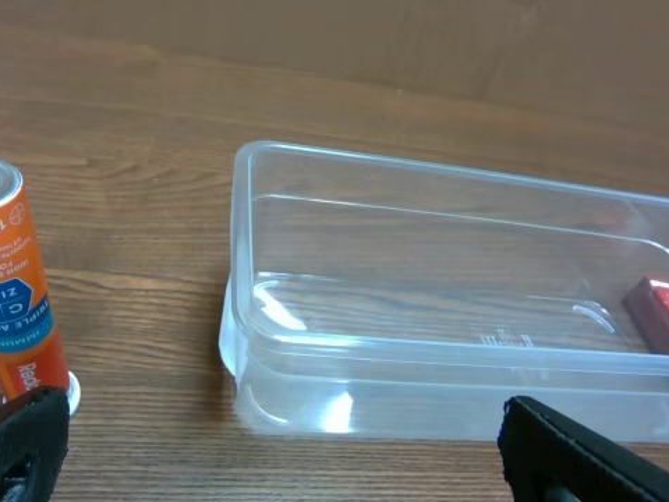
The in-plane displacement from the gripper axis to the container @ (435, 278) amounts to 10.8 centimeters right and 8.6 centimeters down.
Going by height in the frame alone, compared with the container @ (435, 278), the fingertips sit lower.
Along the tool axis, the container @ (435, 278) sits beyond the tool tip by 21.2 centimeters.
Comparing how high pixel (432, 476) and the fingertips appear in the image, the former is lower.
